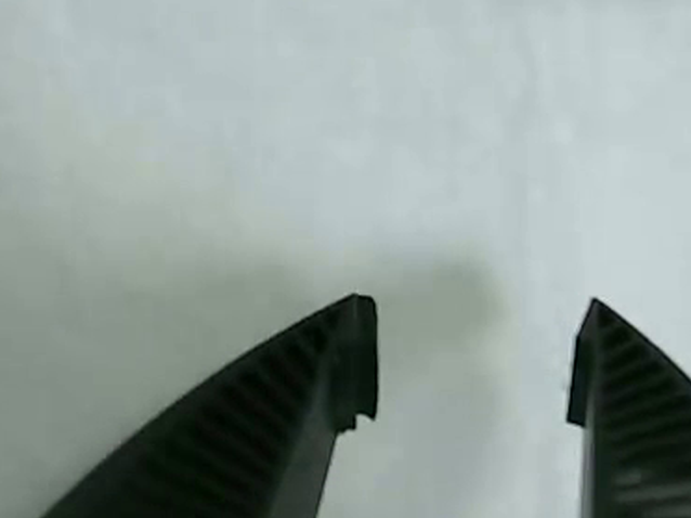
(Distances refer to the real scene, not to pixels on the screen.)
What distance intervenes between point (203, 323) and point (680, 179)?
0.087 metres

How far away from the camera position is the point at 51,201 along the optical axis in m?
0.137

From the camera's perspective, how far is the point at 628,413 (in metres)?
0.101

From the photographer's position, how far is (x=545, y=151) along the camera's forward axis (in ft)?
0.475

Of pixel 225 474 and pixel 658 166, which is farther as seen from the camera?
pixel 658 166

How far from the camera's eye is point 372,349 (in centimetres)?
12.6

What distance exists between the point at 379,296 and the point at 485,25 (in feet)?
0.169

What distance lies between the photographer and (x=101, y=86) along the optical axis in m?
0.138

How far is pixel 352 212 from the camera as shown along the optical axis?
14.1 cm

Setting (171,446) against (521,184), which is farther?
(521,184)

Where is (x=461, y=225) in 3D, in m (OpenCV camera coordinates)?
(0.020, -0.006, 0.143)

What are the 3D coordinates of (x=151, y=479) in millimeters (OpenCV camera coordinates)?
(-21, 24, 95)

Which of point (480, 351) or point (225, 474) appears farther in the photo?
point (480, 351)

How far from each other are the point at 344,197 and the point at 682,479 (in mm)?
72

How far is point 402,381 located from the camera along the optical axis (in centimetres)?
14.1

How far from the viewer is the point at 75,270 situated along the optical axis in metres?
0.137

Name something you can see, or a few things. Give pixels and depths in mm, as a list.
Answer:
- white table (145,21): 139 mm
